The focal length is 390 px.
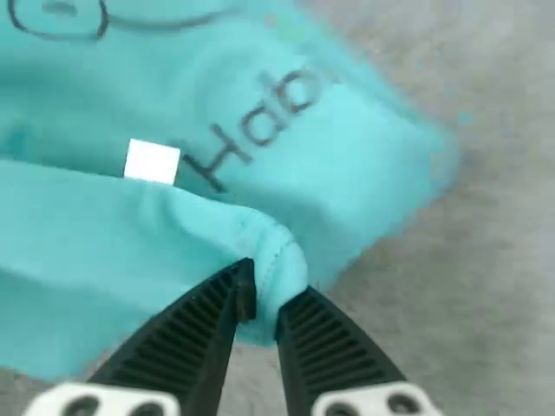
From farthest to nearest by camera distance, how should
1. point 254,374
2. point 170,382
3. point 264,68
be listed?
point 254,374 → point 264,68 → point 170,382

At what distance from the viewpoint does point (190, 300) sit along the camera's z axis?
0.107 metres

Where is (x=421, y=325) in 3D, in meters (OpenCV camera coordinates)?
(0.064, 0.055, 0.185)

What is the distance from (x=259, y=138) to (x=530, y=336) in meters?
0.165

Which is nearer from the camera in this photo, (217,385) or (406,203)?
(217,385)

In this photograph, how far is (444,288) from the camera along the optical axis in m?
0.183

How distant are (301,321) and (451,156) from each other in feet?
0.362

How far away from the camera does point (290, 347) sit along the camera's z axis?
0.314 feet

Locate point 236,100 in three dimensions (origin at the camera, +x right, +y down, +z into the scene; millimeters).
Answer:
(-20, -42, 152)

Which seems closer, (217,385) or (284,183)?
(217,385)

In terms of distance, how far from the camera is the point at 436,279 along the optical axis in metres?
0.182

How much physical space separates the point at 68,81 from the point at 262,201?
0.084m

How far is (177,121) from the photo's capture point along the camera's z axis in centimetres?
15.1

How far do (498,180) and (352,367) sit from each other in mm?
131

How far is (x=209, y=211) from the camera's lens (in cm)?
14.4

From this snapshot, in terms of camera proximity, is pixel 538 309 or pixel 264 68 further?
pixel 538 309

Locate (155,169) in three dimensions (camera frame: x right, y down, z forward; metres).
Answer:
(-0.050, -0.015, 0.150)

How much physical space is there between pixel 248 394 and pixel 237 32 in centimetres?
15.1

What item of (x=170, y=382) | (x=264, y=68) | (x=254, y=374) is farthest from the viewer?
(x=254, y=374)

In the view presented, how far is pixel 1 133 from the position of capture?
142 millimetres

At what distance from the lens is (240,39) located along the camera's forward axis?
5.82 inches

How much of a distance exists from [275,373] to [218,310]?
82 millimetres

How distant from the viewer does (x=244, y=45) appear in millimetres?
149
